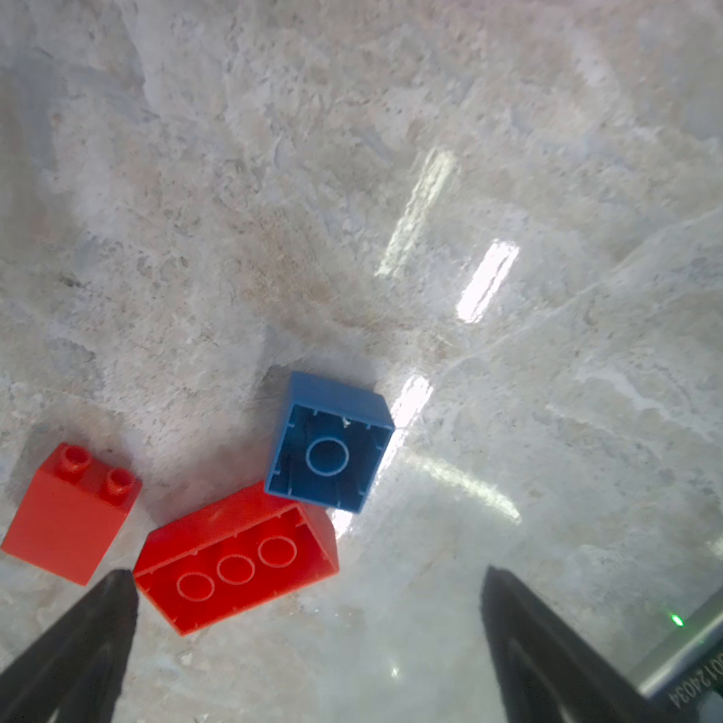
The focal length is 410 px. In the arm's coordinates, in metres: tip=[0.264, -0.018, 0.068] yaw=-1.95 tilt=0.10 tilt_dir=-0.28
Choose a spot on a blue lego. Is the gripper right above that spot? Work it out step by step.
Blue lego: pixel (337, 428)
Spot straight below the gripper: (306, 490)
Error right in the picture ~ 0.010 m
Error up in the picture ~ 0.019 m
Picture right, in the arm's axes = (cos(yaw), sin(yaw)) = (cos(-1.95), sin(-1.95)) = (-0.370, -0.929)
Picture up, in the arm's axes = (-sin(yaw), cos(yaw)) = (0.929, -0.370)
Move = error right * picture right + error up * picture up = 0.010 * (-0.370, -0.929) + 0.019 * (0.929, -0.370) = (0.014, -0.016) m
Target = tip + move = (0.264, -0.018) + (0.014, -0.016) = (0.278, -0.034) m
Distance to move = sqrt(0.014**2 + (-0.016)**2) = 0.021 m
Lined up (within 0.02 m)? 0.021 >= 0.02, so no
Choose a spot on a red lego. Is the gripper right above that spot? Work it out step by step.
Red lego: pixel (245, 550)
Spot straight below the gripper: (306, 490)
Error right in the picture ~ -0.020 m
Error up in the picture ~ -0.024 m
Picture right, in the arm's axes = (cos(yaw), sin(yaw)) = (cos(-1.95), sin(-1.95)) = (-0.370, -0.929)
Picture up, in the arm's axes = (-sin(yaw), cos(yaw)) = (0.929, -0.370)
Move = error right * picture right + error up * picture up = -0.020 * (-0.370, -0.929) + (-0.024) * (0.929, -0.370) = (-0.015, 0.027) m
Target = tip + move = (0.264, -0.018) + (-0.015, 0.027) = (0.249, 0.009) m
Distance to move = sqrt((-0.015)**2 + 0.027**2) = 0.031 m
Lined up (within 0.02 m)? 0.031 >= 0.02, so no
